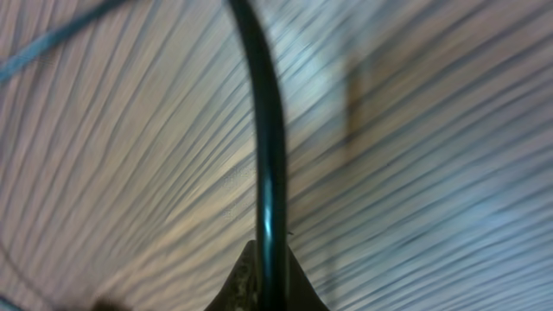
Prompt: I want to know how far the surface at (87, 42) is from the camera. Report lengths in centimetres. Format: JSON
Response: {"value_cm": 12.6}

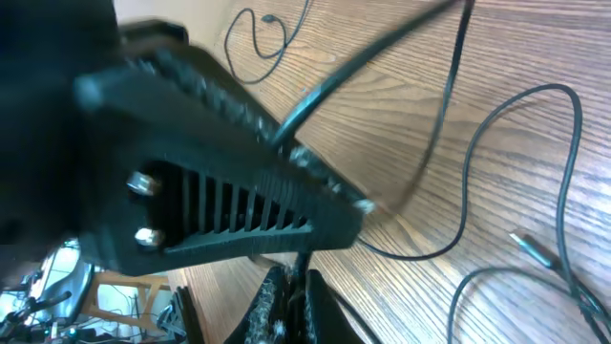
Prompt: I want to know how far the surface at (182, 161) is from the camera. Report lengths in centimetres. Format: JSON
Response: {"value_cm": 7.6}

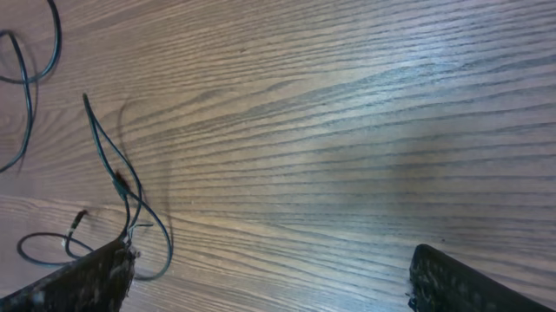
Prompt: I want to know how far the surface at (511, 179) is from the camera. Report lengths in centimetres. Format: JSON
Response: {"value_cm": 17.1}

